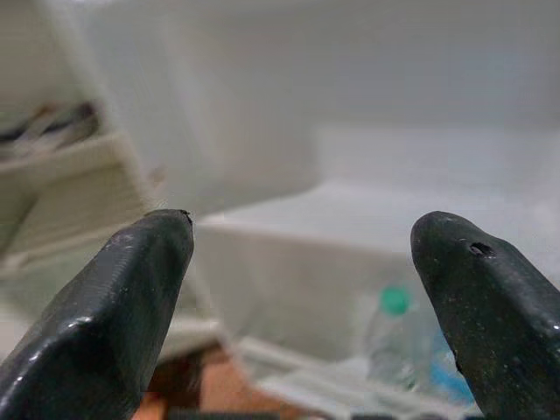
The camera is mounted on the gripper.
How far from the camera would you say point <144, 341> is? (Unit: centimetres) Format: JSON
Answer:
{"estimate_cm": 7.1}
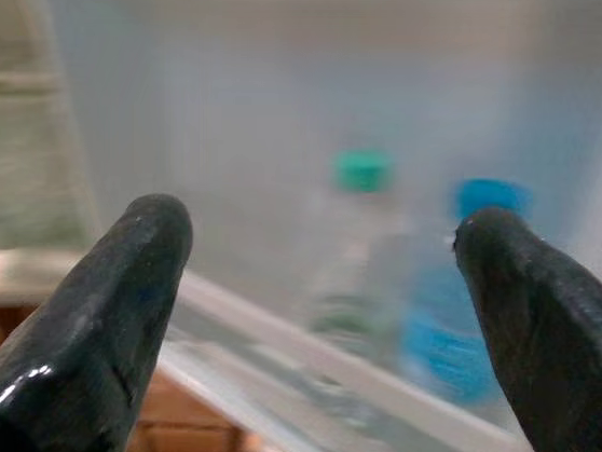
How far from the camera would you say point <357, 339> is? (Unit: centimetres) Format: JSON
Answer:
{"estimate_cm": 28.5}
